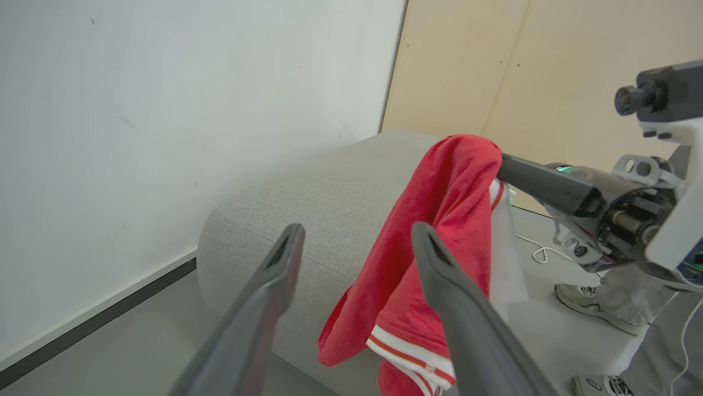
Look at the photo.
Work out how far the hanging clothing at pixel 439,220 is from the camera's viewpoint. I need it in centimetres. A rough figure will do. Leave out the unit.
17

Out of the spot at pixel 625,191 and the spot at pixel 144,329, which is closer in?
spot at pixel 625,191

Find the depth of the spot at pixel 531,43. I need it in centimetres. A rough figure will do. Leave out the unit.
119

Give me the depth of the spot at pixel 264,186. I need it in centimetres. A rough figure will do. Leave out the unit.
54

